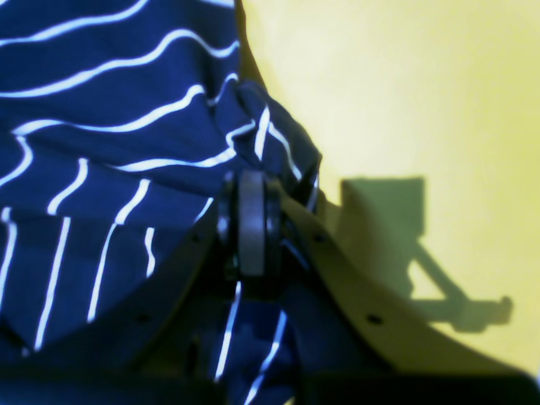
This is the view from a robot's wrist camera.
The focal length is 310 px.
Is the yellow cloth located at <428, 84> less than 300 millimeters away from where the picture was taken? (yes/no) Yes.
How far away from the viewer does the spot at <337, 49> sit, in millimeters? 166
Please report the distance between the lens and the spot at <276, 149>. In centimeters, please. 14.2
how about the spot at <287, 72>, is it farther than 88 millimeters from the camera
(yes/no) Yes.
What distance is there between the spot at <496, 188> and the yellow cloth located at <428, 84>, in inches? 2.7
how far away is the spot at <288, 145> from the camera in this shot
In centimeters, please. 14.4
